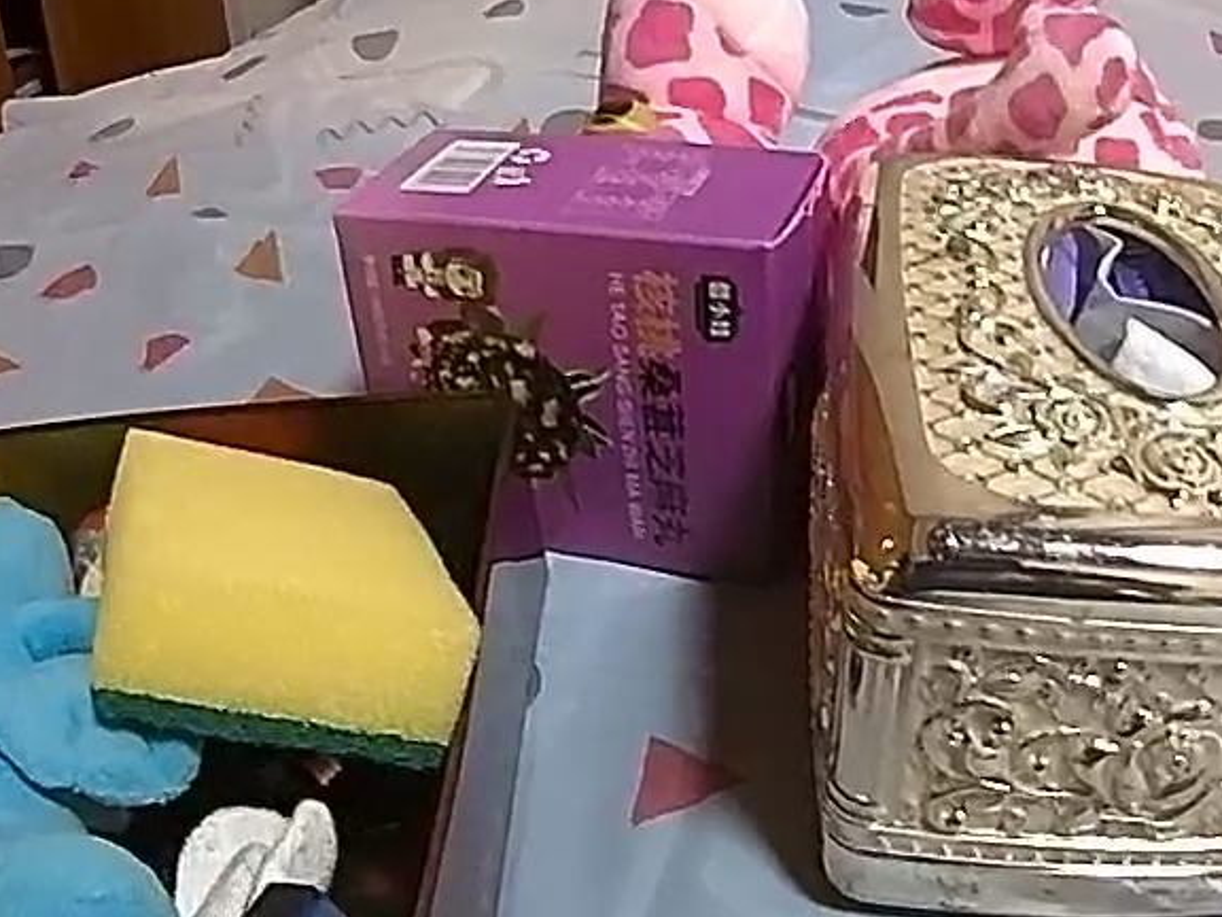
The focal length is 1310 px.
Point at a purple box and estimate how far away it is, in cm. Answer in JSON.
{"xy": [618, 281], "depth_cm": 29.7}
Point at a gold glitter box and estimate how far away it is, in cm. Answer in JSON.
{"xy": [1148, 616], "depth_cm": 20.6}
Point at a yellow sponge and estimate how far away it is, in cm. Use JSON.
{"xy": [276, 595], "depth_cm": 21.1}
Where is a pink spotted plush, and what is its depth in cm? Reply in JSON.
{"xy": [701, 30], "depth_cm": 38.6}
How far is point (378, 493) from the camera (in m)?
0.29
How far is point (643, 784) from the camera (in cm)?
28.9
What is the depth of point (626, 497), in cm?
33.6
